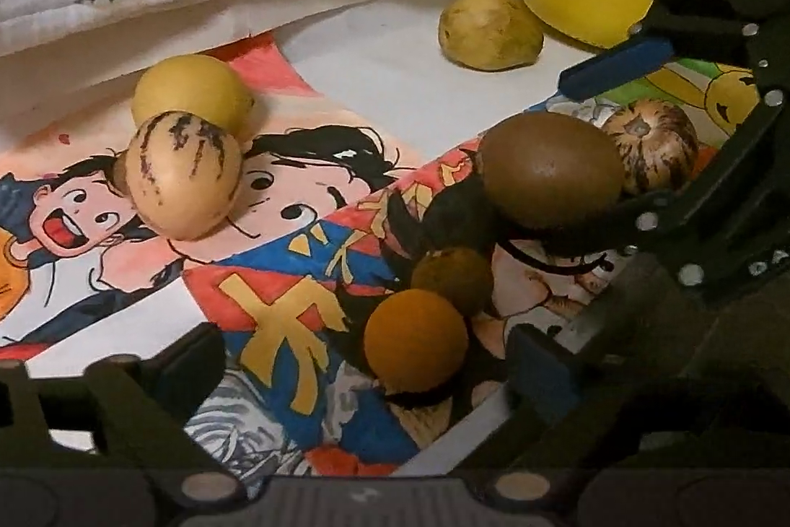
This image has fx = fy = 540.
Q: How long would a straight line from the yellow fruit seen at (202, 86) to the small orange fruit seen at (415, 333) be (centimetres)? Return JSON.
A: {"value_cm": 16.5}
Q: Which is the more distant of the small orange fruit seen at (415, 333) and the yellow fruit seen at (202, 86)? Return JSON.
A: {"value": "yellow fruit"}
Q: Planning a pinch grasp: is the small orange fruit seen at (415, 333) narrower than the 5.8 centimeters finger gap? Return JSON.
A: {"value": true}
